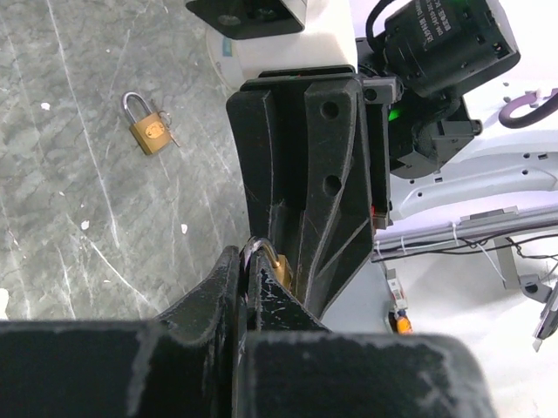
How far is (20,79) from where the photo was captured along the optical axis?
0.266m

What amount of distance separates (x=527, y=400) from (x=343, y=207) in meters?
1.497

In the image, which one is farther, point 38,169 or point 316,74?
point 38,169

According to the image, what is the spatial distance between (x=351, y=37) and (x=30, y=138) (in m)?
0.231

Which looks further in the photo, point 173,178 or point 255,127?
point 173,178

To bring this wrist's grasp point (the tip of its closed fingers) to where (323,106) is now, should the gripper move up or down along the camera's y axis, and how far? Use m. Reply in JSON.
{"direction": "up", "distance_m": 0.062}

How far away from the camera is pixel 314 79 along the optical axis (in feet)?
0.554

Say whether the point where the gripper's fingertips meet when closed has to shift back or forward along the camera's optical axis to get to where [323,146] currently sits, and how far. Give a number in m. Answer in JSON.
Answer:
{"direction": "forward", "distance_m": 0.019}

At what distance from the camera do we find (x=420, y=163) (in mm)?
297

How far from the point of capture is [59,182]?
274 mm

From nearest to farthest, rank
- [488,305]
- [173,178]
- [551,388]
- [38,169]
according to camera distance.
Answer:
1. [38,169]
2. [173,178]
3. [488,305]
4. [551,388]

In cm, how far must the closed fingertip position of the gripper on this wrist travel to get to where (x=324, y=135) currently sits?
6.2

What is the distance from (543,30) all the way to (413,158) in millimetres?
489

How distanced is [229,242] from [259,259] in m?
0.312

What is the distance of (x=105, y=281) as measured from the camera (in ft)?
0.940

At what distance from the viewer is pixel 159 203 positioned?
1.165 feet

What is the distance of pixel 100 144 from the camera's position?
0.314m

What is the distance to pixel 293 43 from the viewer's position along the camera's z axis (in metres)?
0.176

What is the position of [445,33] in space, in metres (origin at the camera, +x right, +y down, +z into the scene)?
(0.091, -0.095, 0.207)

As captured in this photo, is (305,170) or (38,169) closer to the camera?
(305,170)

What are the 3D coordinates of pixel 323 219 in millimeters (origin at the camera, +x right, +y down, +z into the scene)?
(20, 5, 172)

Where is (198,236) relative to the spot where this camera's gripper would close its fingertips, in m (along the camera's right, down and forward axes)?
(-0.073, 0.010, 0.242)

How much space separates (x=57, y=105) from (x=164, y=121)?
113 mm

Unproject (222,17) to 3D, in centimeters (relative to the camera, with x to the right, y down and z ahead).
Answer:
(-2.5, -8.3, 16.3)

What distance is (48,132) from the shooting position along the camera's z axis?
0.904 ft

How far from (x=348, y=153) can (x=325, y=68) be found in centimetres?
4.3

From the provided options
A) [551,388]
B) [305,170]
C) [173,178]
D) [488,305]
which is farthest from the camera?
[551,388]
